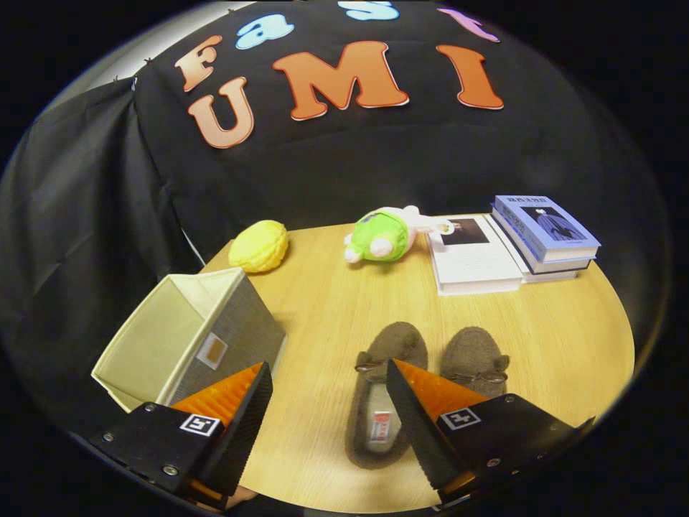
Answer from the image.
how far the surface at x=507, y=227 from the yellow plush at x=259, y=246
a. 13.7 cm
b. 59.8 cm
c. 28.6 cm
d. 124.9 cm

b

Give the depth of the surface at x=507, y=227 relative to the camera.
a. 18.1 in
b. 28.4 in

a

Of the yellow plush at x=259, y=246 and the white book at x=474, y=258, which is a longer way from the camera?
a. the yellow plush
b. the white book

a

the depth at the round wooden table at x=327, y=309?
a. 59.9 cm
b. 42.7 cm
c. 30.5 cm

b

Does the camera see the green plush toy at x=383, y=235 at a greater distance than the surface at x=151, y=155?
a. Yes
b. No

b

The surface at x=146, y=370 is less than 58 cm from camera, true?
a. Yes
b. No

a

